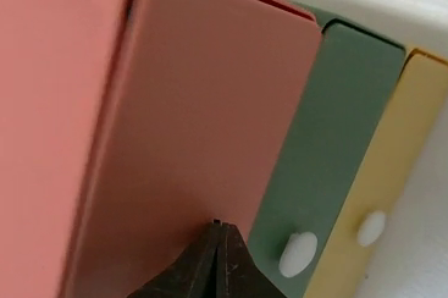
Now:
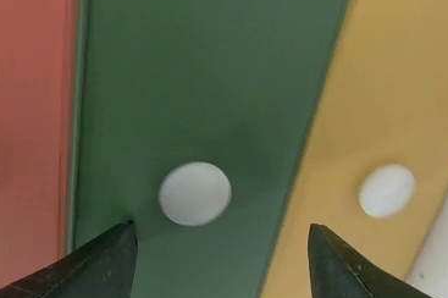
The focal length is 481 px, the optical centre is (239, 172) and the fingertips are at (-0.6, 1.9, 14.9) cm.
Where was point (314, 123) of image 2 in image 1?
[351, 193]
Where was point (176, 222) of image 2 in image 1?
[281, 277]
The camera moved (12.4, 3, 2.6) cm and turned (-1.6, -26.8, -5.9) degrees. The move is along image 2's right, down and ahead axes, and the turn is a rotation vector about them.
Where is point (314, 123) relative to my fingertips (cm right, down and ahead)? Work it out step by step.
Same point in image 1: (351, 193)
Lens distortion: small
Corrected for the turn = (351, 193) rotated by (1.6, 26.8, 5.9) degrees = (637, 211)
Disparity in x = 637 - 314 = 323 px
Pixels from centre = 637 - 239 = 398 px
Depth = (focal length * move right - pixels from centre * move ahead) / disparity = (481 * 12.4 - 398 * 2.6) / 323 = (5964.4 - 1034.8) / 323 = 4929.6 / 323 = 15.3 cm
Right of the camera = (x - centre x) * depth / focal length = (314 - 239) * 15.3 / 481 = 2.4 cm
Down from the camera = (y - centre y) * depth / focal length = (123 - 172) * 15.3 / 481 = -1.6 cm
From the fingertips = (right, down, depth) - fingertips = (2.4, -1.6, 15.3) - (-0.6, 1.9, 14.9) = (3.0, -3.5, 0.4) cm
If I closed now, would that point be between the fingertips? no
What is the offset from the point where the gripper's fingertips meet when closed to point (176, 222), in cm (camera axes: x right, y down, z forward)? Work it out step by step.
Same point in image 1: (281, 277)
Lens distortion: small
Corrected for the turn = (281, 277) rotated by (1.6, 26.8, 5.9) degrees = (522, 296)
Disparity in x = 522 - 176 = 346 px
Pixels from centre = 522 - 239 = 283 px
Depth = (focal length * move right - pixels from centre * move ahead) / disparity = (481 * 12.4 - 283 * 2.6) / 346 = (5964.4 - 735.8) / 346 = 5228.6 / 346 = 15.1 cm
Right of the camera = (x - centre x) * depth / focal length = (176 - 239) * 15.1 / 481 = -2.0 cm
Down from the camera = (y - centre y) * depth / focal length = (222 - 172) * 15.1 / 481 = 1.6 cm
From the fingertips = (right, down, depth) - fingertips = (-2.0, 1.6, 15.1) - (-0.6, 1.9, 14.9) = (-1.4, -0.3, 0.2) cm
If I closed now, would that point be between the fingertips? yes
